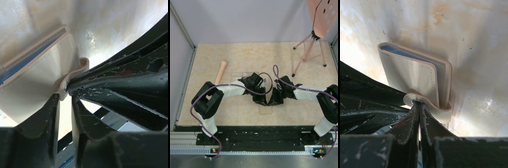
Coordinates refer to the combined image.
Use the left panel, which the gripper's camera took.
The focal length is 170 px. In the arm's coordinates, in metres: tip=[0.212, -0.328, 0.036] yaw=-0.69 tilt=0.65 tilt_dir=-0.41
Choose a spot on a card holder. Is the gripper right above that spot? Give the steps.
Card holder: at (29, 81)
Going straight down, the gripper lands at: (50, 84)
Offset right in the image ~ -0.028 m
Offset up in the image ~ 0.032 m
Image right, in the arm's axes = (cos(yaw), sin(yaw)) = (cos(-0.69), sin(-0.69)) = (0.771, -0.637)
Image up, in the arm's axes = (-sin(yaw), cos(yaw)) = (0.637, 0.771)
Move = offset right * image right + offset up * image up = -0.028 * (0.771, -0.637) + 0.032 * (0.637, 0.771) = (-0.001, 0.043) m
Goal = tip + move = (0.212, -0.328) + (-0.001, 0.043) = (0.211, -0.285) m
Distance to move = sqrt((-0.001)**2 + 0.043**2) = 0.043 m
Lined up (within 0.02 m)? 0.043 >= 0.02, so no
